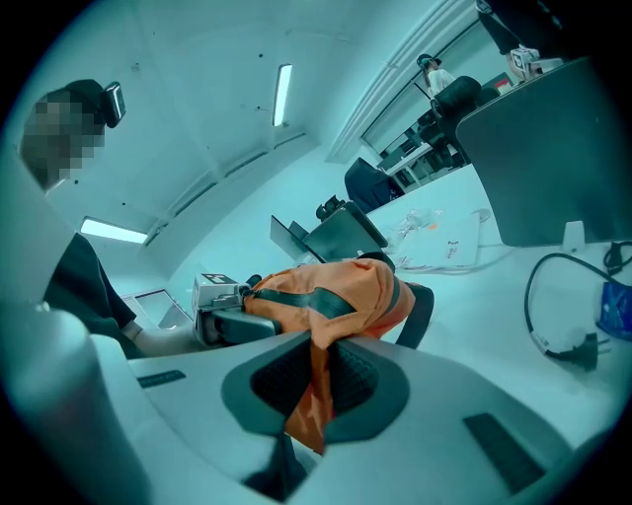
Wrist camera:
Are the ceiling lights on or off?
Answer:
The ceiling lights are on.
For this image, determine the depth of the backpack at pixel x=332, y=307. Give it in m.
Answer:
0.10 m.
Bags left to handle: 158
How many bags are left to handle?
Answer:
There are 158 bags left to handle.
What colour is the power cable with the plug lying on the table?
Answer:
Black
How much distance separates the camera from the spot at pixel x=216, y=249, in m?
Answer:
2.78 m.
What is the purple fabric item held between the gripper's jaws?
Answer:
The fabric item between the jaws is orange, not purple.
